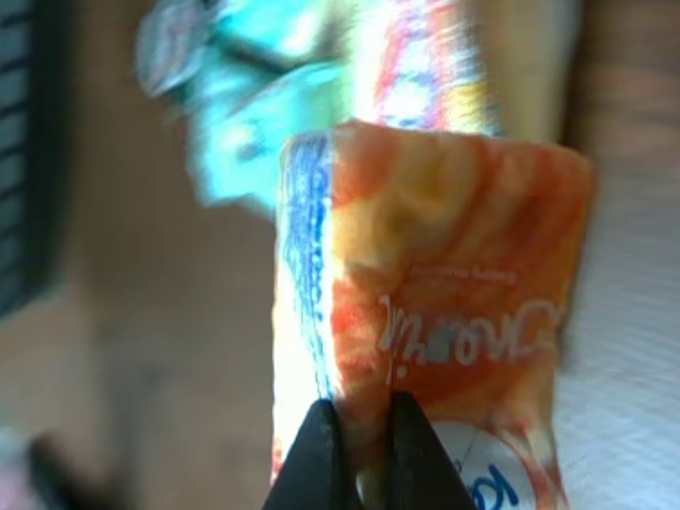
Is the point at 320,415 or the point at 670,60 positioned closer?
the point at 320,415

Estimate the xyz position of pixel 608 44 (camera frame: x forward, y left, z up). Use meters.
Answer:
(0.186, -0.088, 0.069)

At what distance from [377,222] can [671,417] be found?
0.15m

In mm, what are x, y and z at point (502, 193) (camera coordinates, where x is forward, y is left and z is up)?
(96, -27, 10)

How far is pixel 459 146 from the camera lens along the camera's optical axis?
0.302ft

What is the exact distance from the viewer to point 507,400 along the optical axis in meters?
0.10

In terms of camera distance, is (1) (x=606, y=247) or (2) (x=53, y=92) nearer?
(1) (x=606, y=247)

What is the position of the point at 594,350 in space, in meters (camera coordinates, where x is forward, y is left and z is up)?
(0.200, -0.087, -0.033)

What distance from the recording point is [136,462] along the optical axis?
48.3 cm

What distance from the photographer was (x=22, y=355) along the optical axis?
0.69 m

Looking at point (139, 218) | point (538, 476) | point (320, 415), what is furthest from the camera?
point (139, 218)

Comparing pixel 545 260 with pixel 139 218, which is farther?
pixel 139 218

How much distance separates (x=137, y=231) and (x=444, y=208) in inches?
15.39

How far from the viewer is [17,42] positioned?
0.46 meters

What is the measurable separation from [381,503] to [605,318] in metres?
0.14

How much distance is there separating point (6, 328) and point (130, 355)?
36.2cm

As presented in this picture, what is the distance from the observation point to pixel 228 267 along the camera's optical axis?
360 mm

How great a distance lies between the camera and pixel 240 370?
1.181 ft

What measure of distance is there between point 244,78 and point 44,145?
1.015ft

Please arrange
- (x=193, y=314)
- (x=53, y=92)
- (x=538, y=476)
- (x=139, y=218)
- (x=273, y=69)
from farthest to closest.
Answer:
(x=53, y=92)
(x=139, y=218)
(x=193, y=314)
(x=273, y=69)
(x=538, y=476)

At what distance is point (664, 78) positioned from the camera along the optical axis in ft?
0.57

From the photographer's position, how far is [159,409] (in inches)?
17.51

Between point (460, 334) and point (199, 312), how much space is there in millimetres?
310
